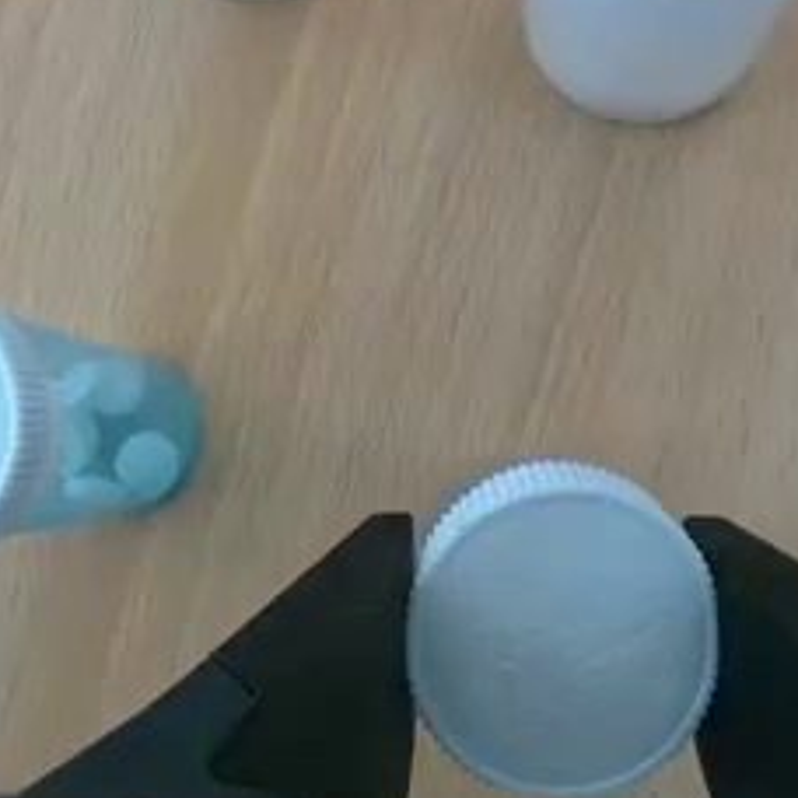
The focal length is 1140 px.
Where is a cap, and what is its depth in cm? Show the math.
Pixel: (565, 603)
Edge pixels: (561, 463), (561, 796)
Size in pixels = 796 - 463 = 333 px
Physical size ≈ 2.5 cm
Distance = focal length · physical size / size in pixels = 1140 · 2.5 / 333 = 8.6 cm
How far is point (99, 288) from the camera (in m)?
0.14
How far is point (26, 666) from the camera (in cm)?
14.2
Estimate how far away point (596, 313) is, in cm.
14.1
